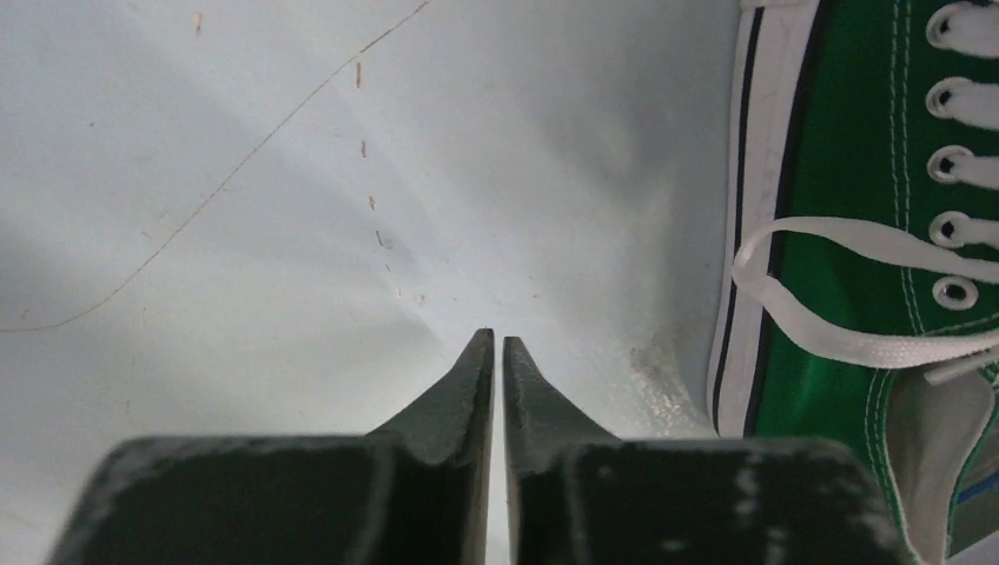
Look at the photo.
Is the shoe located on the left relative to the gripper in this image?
no
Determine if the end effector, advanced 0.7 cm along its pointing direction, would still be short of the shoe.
yes
